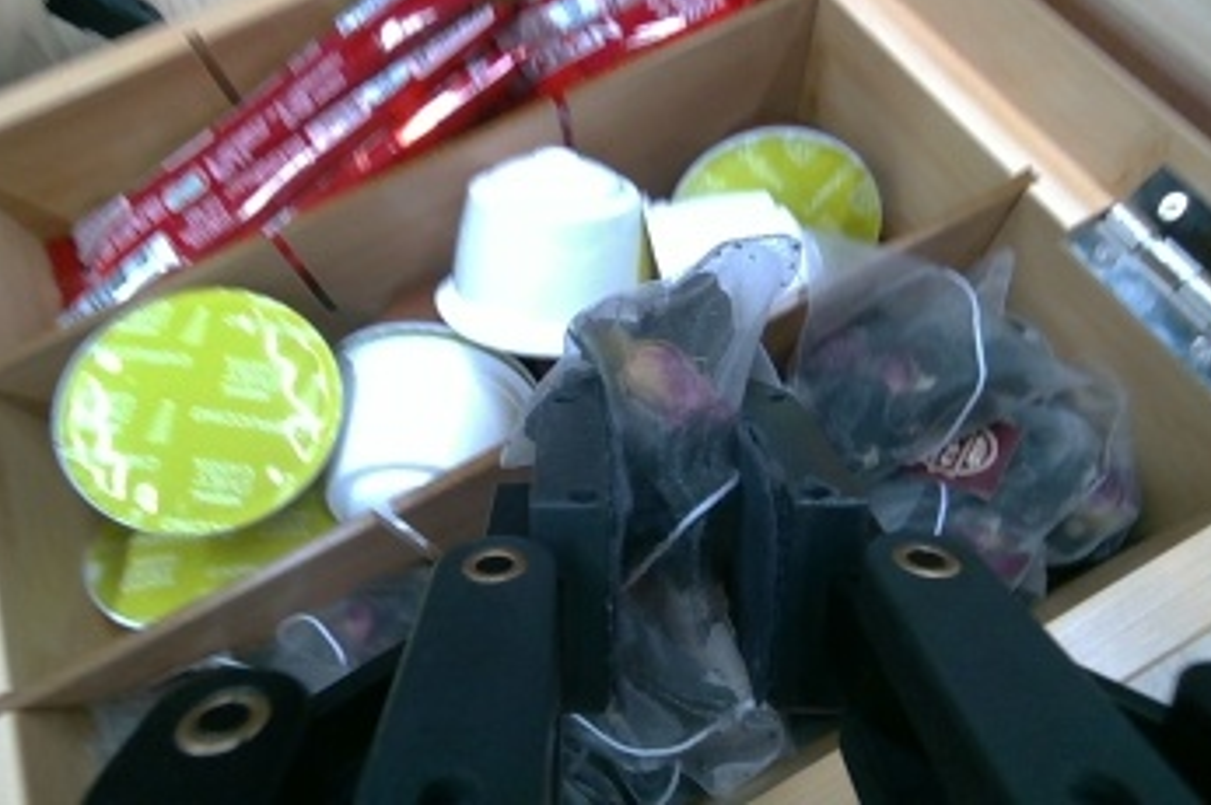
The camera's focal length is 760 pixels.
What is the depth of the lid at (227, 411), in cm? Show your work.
True size ≈ 5.4 cm
Edges: (54, 411), (341, 411)
Apparent size = 341 − 54 = 287 px
Depth = focal length × true size ÷ apparent size = 760 × 5.4 ÷ 287 = 14.3 cm
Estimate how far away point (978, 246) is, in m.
0.16
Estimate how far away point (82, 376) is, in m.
0.15
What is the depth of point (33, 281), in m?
0.20
